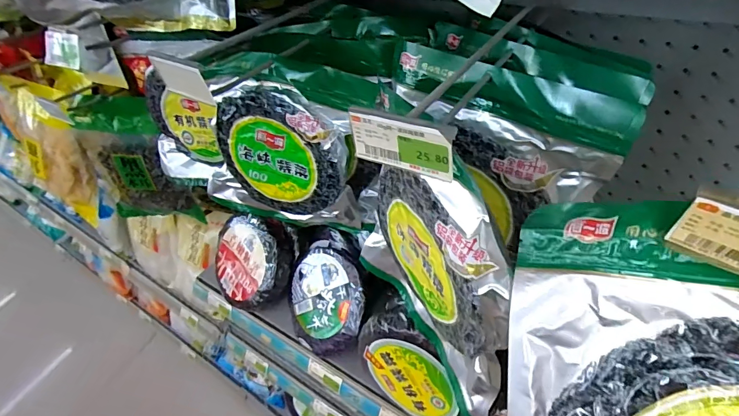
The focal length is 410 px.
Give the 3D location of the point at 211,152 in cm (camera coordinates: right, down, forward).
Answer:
(-28.8, -10.1, 74.4)

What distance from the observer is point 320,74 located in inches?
19.29

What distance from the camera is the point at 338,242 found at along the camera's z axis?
826 mm

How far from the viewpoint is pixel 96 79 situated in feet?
2.37

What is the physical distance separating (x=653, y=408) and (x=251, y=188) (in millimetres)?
550

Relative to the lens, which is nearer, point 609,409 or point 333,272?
point 609,409

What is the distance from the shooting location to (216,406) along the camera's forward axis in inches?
69.72

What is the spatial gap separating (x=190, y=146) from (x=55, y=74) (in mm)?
484

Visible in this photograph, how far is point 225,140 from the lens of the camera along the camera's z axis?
1.921 feet

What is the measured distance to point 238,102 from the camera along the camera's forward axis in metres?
0.53

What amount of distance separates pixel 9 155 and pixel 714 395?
2473mm

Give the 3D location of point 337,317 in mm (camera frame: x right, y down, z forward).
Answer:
(-58, 199, 741)

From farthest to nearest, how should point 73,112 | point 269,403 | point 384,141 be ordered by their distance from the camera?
point 269,403
point 73,112
point 384,141

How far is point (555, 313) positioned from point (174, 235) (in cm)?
106.1

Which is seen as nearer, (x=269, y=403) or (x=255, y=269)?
(x=255, y=269)

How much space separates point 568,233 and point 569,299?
41mm

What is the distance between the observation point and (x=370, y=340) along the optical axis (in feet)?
2.10

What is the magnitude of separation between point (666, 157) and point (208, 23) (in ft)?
2.21

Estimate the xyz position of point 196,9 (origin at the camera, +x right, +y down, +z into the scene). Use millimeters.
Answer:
(-230, -263, 540)

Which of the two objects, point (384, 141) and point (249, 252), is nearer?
point (384, 141)

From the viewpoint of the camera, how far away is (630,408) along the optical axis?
238 mm

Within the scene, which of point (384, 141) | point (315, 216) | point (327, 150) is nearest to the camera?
point (384, 141)

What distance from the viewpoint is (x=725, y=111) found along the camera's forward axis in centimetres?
52.6
